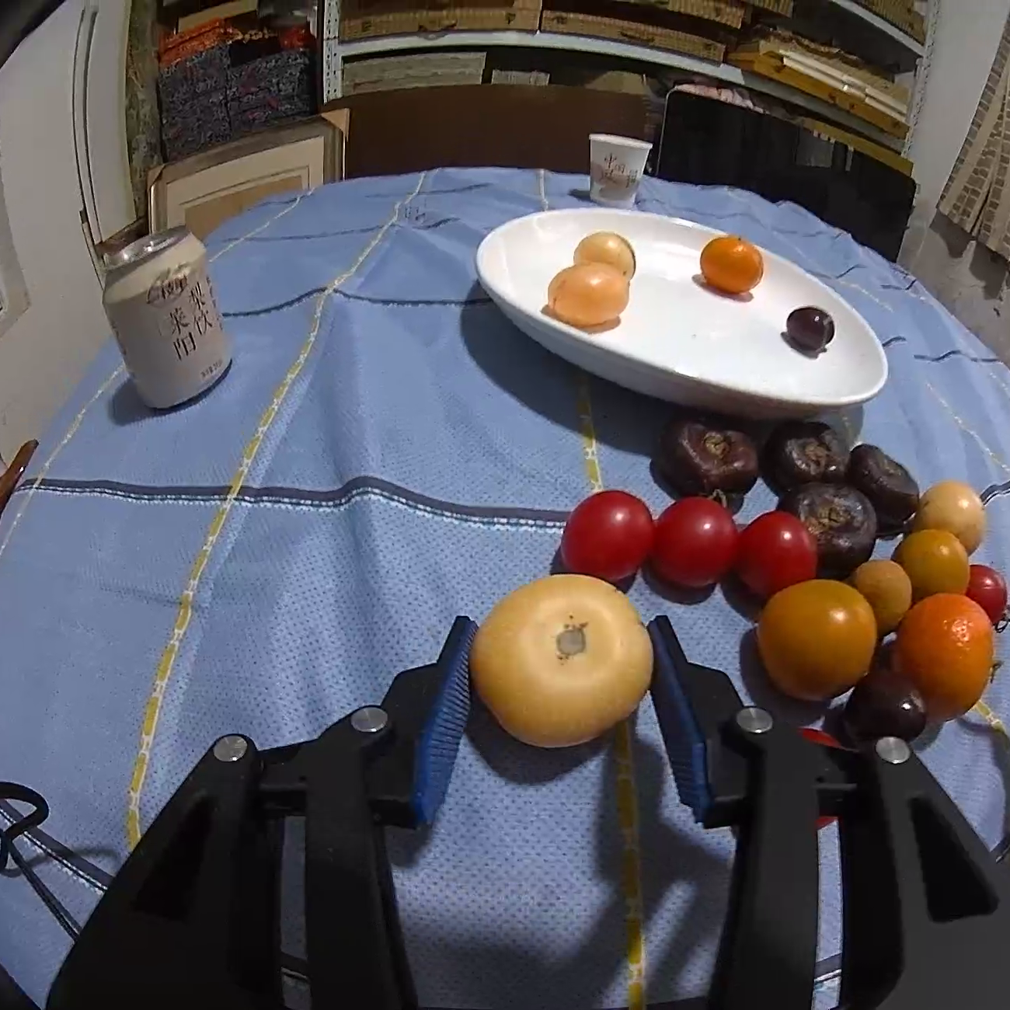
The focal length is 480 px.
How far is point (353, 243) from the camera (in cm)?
34.0
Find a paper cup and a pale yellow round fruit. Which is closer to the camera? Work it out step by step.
Paper cup: pixel (616, 159), depth ≈ 42.2 cm
Pale yellow round fruit: pixel (560, 653), depth ≈ 10.2 cm
Depths: 10.2 < 42.2
Answer: pale yellow round fruit
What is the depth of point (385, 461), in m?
0.176
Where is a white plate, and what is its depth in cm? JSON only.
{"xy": [690, 345], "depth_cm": 25.2}
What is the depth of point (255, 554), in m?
0.148
